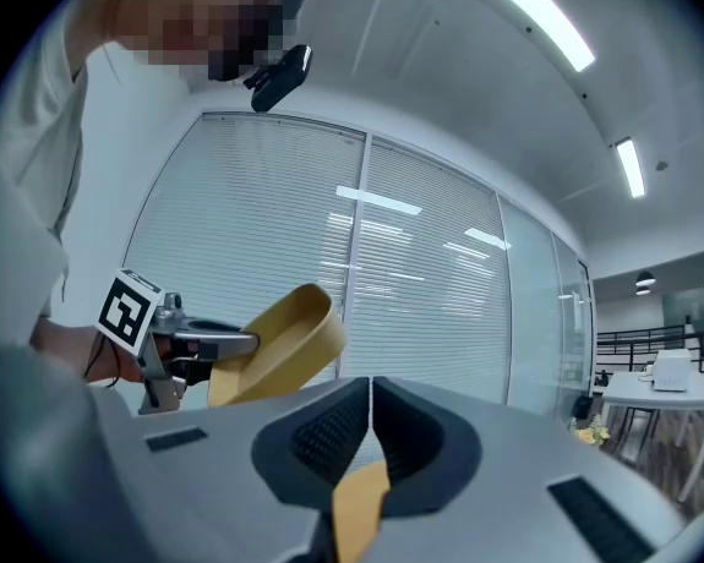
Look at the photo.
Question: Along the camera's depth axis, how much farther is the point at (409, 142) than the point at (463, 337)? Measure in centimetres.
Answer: 14.3 cm

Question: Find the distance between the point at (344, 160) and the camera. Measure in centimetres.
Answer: 88.7 cm

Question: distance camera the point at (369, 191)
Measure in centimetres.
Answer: 88.1 cm

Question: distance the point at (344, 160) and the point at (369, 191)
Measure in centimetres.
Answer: 22.5 cm

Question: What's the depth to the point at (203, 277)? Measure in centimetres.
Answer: 65.6 cm

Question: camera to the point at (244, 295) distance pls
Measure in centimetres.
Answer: 68.1 cm

